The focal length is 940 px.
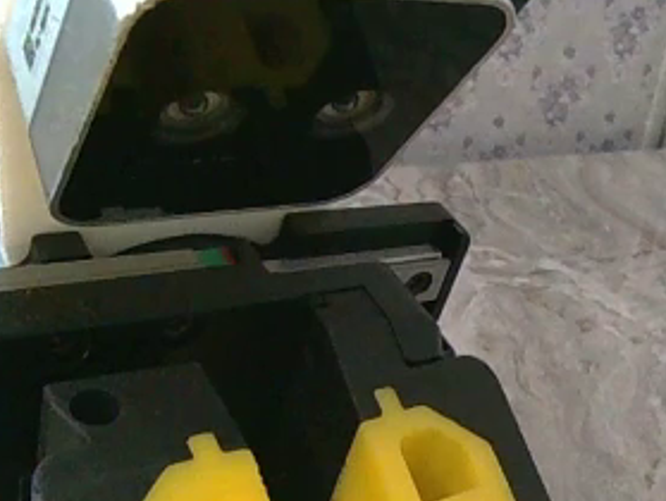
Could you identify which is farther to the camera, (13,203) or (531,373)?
(531,373)

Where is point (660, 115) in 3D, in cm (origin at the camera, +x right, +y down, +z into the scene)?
(31.3, -12.9, 87.3)

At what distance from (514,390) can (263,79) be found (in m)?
0.459

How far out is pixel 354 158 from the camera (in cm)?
12.2

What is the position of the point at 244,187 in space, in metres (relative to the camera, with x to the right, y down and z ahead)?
(-0.011, -0.008, 0.122)

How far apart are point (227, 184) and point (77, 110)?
27 mm

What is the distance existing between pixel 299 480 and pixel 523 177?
655mm

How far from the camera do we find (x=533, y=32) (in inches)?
31.40

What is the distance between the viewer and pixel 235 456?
115 millimetres

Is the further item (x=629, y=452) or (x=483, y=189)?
(x=483, y=189)

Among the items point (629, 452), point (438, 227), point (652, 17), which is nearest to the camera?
point (438, 227)

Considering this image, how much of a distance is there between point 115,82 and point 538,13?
748 mm

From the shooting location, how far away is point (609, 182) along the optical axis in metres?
0.767

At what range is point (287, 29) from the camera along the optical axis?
0.299 ft

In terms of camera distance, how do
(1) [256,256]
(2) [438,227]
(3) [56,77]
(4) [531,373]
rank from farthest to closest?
(4) [531,373]
(2) [438,227]
(1) [256,256]
(3) [56,77]

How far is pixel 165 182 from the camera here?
0.374 feet

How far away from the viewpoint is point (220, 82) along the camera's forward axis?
0.097 m

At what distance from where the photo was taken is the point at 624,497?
0.462 meters

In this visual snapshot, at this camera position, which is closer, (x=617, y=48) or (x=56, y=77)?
(x=56, y=77)

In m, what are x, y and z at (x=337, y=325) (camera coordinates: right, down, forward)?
(0.001, 0.011, 0.140)

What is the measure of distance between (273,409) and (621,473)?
38.0 cm

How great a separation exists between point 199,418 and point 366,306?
0.036m

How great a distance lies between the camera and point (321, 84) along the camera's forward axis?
10.3cm
